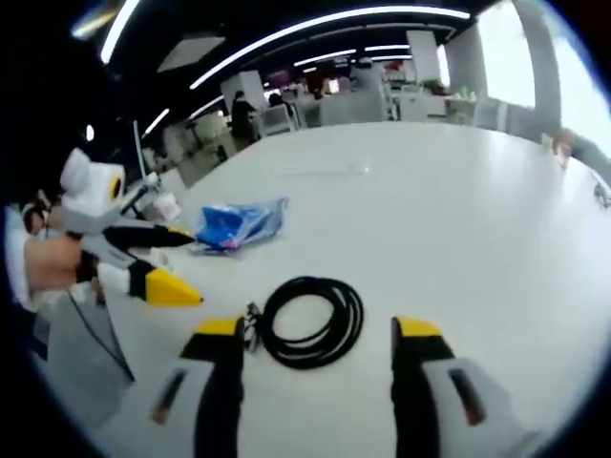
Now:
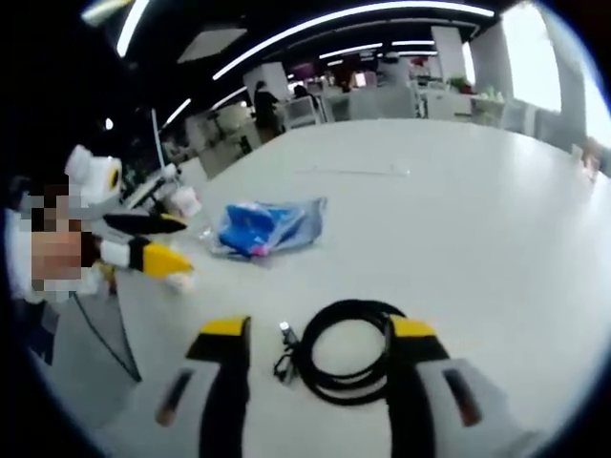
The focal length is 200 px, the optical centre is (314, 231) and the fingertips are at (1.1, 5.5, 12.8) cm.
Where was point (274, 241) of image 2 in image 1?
[243, 235]
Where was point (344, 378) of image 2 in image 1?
[300, 342]
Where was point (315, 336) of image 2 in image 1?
[275, 310]
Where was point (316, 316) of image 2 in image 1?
[275, 292]
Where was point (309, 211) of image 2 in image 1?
[274, 209]
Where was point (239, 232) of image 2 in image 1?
[213, 230]
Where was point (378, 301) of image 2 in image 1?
[329, 278]
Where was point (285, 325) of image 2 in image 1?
[250, 301]
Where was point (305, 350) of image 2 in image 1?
[266, 322]
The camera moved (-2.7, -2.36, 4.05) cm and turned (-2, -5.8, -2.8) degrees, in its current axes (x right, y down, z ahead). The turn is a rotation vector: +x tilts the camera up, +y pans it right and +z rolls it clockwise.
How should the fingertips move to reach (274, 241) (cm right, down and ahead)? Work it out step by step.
Same point in image 1: (243, 235)
Lens distortion: small
Without the rotation = (243, 235) rotated by (2, 5.8, 2.8) degrees = (265, 225)
Shift in y = 225 - 241 = -16 px
Pixels from centre = 225 - 231 = -6 px
Depth = (focal length * move down - pixels from centre * move ahead) / shift = (200 * (-2.36) - (-6) * 4.05) / (-16) = (-472 - (-24.3)) / (-16) = -447.7 / (-16) = 28.0 cm
Right of the camera = (x - centre x) * depth / focal length = (274 - 314) * 28.0 / 200 = -5.6 cm
Down from the camera = (y - centre y) * depth / focal length = (241 - 231) * 28.0 / 200 = 1.4 cm
Offset = (right, down, depth) - fingertips = (-5.6, 1.4, 28.0) - (1.1, 5.5, 12.8) = (-6.7, -4.1, 15.2) cm
Is that point where the fingertips would close? no
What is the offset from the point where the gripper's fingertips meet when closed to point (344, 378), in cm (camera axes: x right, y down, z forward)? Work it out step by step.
Same point in image 1: (300, 342)
Lens distortion: too large to triangulate
Depth ~ 13.6 cm
Right of the camera ~ 2.6 cm
Down from the camera ~ 12.6 cm
Offset = (right, down, depth) - fingertips = (2.6, 12.6, 13.6) - (1.1, 5.5, 12.8) = (1.5, 7.1, 0.8) cm
Is that point where the fingertips would close? no
